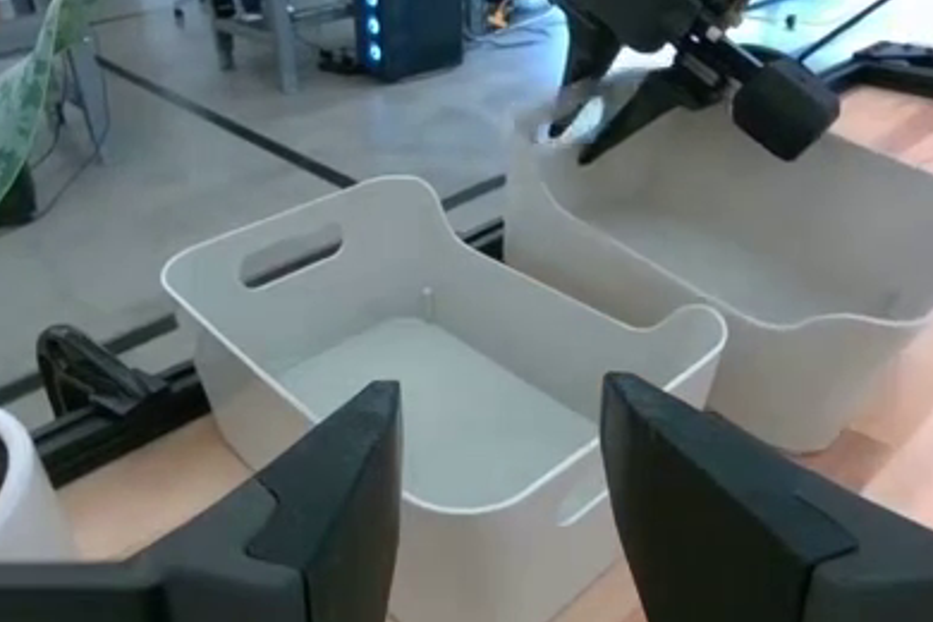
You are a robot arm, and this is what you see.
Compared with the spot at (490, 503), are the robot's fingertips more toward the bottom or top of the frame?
top
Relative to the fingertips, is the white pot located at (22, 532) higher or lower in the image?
lower
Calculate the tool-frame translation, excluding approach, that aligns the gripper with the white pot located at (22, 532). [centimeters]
left by 12.6 cm / down by 8.9 cm
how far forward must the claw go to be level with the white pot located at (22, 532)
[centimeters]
8.5 cm
